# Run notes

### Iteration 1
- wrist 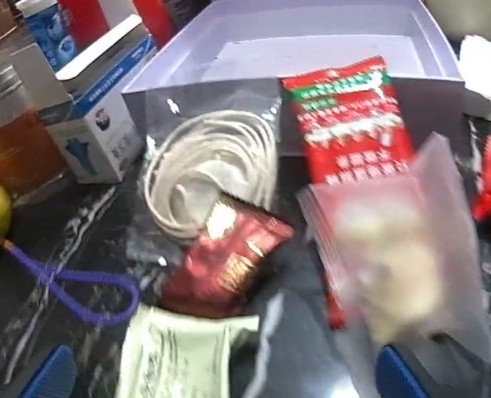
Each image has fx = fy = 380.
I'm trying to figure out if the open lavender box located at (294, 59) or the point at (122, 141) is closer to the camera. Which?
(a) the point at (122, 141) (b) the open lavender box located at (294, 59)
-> (a) the point at (122, 141)
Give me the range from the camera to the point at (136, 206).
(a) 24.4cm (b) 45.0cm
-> (a) 24.4cm
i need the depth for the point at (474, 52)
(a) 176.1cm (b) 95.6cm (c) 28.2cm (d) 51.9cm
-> (c) 28.2cm
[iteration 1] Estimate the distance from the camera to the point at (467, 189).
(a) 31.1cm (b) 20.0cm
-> (b) 20.0cm

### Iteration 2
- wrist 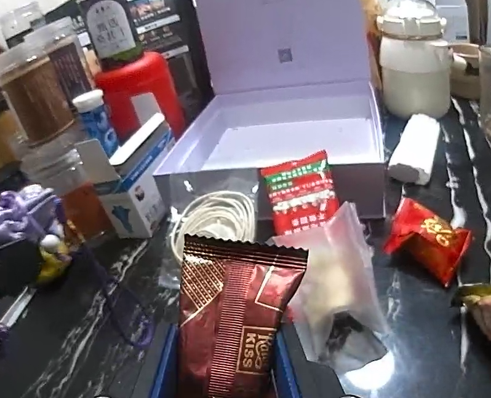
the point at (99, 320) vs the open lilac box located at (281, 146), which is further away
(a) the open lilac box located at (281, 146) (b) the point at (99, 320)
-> (a) the open lilac box located at (281, 146)

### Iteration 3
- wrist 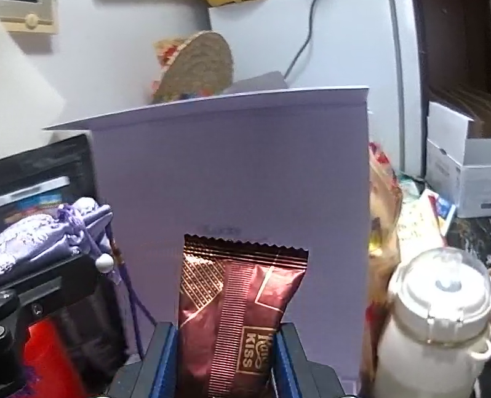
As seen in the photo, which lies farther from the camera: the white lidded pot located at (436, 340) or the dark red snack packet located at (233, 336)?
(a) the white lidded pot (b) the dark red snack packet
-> (a) the white lidded pot
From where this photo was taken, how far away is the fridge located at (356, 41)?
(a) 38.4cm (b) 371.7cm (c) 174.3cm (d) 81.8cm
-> (d) 81.8cm
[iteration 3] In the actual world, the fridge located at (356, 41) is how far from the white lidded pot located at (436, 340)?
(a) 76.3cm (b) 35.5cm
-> (a) 76.3cm

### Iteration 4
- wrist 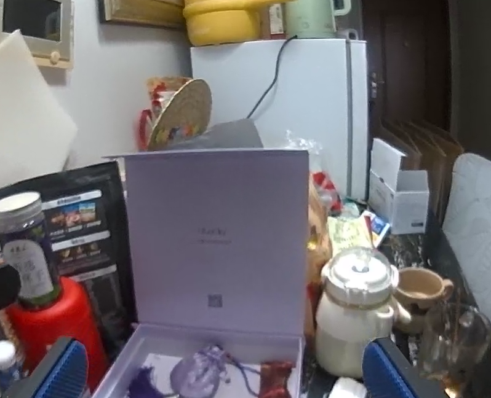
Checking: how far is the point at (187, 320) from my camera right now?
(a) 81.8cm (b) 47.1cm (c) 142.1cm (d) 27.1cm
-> (b) 47.1cm

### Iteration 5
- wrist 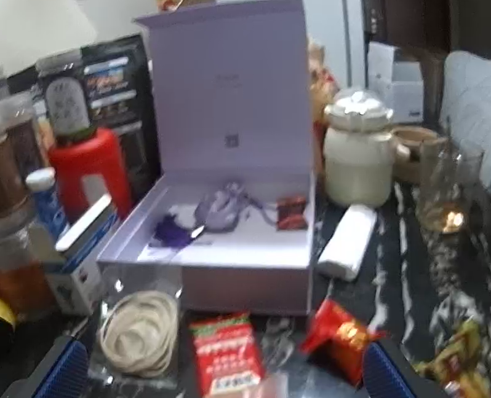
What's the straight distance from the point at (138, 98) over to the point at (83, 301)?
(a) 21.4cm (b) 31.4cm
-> (b) 31.4cm
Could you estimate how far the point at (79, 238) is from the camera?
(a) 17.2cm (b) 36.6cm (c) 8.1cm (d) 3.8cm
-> (b) 36.6cm
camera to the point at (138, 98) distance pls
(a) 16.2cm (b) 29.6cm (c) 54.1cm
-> (c) 54.1cm
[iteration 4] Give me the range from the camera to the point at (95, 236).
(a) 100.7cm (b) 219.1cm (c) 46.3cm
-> (c) 46.3cm
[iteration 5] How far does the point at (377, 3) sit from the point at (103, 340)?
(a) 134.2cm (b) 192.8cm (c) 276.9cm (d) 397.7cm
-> (d) 397.7cm
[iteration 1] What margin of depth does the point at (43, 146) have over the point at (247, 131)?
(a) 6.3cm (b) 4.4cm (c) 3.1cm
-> (b) 4.4cm
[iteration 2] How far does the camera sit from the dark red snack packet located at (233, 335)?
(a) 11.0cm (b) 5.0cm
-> (a) 11.0cm
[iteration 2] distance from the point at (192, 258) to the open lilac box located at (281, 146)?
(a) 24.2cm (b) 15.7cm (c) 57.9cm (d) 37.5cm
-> (d) 37.5cm
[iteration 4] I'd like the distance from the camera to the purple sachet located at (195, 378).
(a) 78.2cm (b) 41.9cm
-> (b) 41.9cm
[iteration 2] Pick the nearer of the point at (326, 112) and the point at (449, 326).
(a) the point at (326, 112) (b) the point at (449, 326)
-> (b) the point at (449, 326)
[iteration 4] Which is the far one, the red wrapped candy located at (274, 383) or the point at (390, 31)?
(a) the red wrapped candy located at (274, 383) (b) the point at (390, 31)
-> (b) the point at (390, 31)
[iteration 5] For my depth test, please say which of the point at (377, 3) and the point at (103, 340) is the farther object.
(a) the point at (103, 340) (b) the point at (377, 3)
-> (b) the point at (377, 3)
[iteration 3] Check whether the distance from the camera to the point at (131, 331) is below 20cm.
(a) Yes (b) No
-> (b) No
